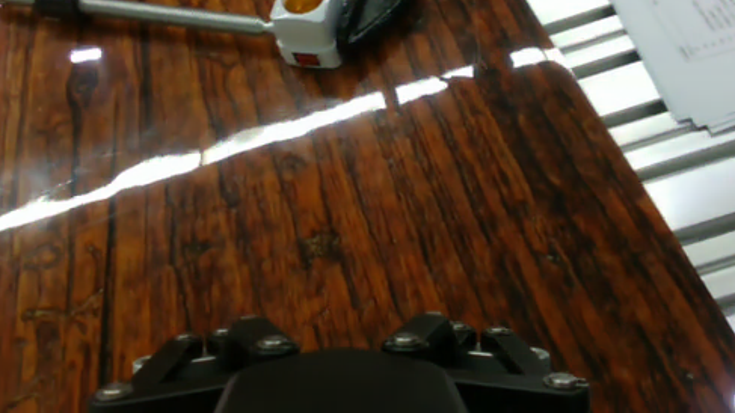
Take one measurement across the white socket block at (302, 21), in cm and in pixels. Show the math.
Physical span ~ 4.3 cm
Edge pixels: (270, 19), (335, 24)
Apparent span = sqrt((335 - 270)**2 + (24 - 19)**2) = 65 px
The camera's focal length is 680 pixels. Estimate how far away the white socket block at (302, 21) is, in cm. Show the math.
Depth = focal length * physical span / apparent span = 680 * 4.3 / 65 = 45.0 cm
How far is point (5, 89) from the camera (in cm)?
52.5
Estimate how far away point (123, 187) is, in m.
0.452
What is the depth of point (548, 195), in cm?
38.8
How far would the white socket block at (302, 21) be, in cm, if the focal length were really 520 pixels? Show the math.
Depth = focal length * physical span / apparent span = 520 * 4.3 / 65 = 34.4 cm
